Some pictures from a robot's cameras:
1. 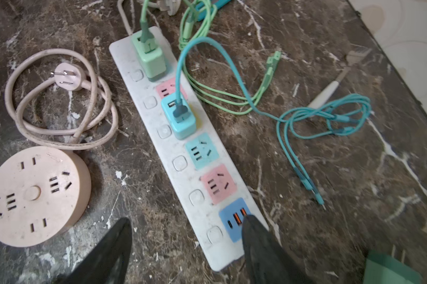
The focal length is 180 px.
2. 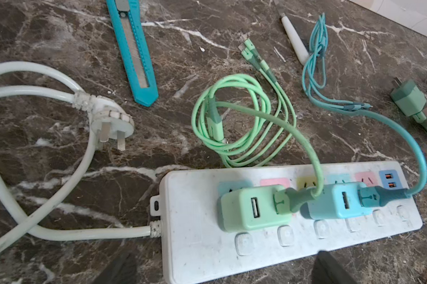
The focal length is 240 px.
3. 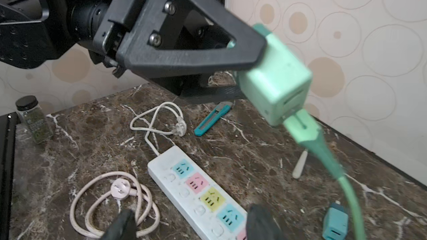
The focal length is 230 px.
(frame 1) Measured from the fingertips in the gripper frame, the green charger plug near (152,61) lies 3.7 centimetres to the left, 5.7 centimetres up and 14.9 centimetres forward.
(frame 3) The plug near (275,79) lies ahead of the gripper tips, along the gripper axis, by 4.2 centimetres.
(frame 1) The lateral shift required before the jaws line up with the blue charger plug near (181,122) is 0.4 centimetres to the left.
